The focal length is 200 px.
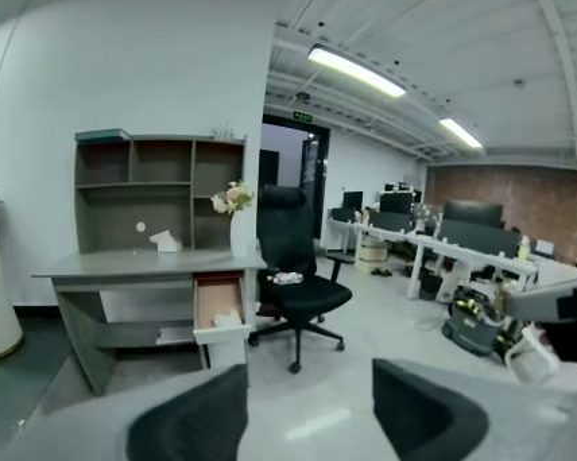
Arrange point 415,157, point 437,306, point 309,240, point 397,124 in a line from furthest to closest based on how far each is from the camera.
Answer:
point 415,157 > point 397,124 > point 437,306 > point 309,240

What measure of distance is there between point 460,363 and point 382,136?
13.859 ft

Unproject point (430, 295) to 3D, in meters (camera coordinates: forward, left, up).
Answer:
(2.036, -1.719, -0.747)

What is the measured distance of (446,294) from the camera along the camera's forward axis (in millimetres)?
2018

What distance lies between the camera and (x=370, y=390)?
85.6 cm

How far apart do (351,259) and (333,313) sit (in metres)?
0.72

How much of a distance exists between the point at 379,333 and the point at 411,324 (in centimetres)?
41.6

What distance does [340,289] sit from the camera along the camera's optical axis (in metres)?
1.24

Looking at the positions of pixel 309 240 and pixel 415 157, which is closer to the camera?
pixel 309 240

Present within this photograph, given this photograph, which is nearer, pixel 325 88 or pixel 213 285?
pixel 213 285

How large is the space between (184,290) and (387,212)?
2.52 metres

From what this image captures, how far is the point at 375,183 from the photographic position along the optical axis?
14.109 feet

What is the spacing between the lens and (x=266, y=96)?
3.08m

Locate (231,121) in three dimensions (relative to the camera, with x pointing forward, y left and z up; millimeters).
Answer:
(1046, 309, 589)

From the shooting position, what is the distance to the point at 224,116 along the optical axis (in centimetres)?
106.2

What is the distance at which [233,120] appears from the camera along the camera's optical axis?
1083 millimetres

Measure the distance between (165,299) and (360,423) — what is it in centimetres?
124.5

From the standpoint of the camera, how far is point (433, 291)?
204.0 cm

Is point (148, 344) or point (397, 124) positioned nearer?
point (148, 344)

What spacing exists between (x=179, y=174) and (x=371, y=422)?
5.223ft

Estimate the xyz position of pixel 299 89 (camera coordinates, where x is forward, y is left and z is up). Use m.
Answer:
(2.657, -0.134, 2.002)

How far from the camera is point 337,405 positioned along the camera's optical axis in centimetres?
77.5

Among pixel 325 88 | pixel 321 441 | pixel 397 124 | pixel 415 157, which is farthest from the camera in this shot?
pixel 415 157
